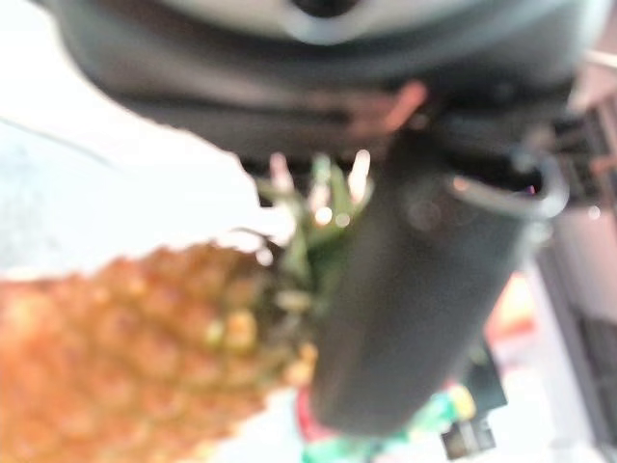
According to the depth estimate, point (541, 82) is 4.9 centimeters from the camera.
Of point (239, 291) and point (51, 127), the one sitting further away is point (51, 127).
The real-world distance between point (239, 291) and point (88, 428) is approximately 6.3 centimeters.
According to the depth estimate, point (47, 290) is 10.1 centimeters from the camera.
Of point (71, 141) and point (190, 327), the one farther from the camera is point (71, 141).
